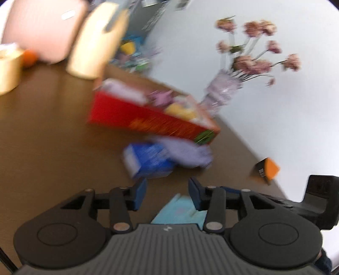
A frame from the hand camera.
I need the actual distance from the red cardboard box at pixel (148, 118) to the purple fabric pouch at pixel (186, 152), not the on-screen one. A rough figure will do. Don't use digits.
Ten centimetres.
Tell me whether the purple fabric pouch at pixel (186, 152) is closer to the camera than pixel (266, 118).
Yep.
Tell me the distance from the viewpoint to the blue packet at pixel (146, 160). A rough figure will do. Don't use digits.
Twenty-five centimetres.
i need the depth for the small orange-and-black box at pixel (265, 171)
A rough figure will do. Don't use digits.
Fifty-six centimetres.
